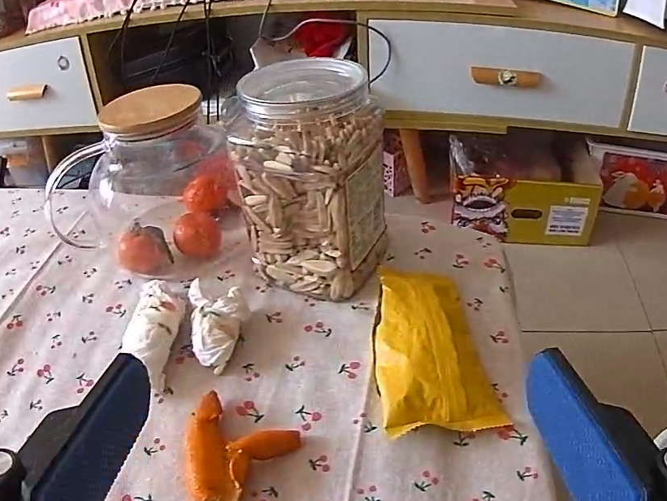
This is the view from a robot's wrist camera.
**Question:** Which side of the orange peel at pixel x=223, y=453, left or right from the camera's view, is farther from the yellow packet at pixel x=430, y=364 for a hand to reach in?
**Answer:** left

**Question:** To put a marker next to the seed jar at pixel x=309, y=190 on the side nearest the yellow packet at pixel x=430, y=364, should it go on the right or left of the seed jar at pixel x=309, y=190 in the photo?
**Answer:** right

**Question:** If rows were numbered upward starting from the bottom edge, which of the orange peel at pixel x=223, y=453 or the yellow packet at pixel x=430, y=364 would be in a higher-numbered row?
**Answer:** the yellow packet

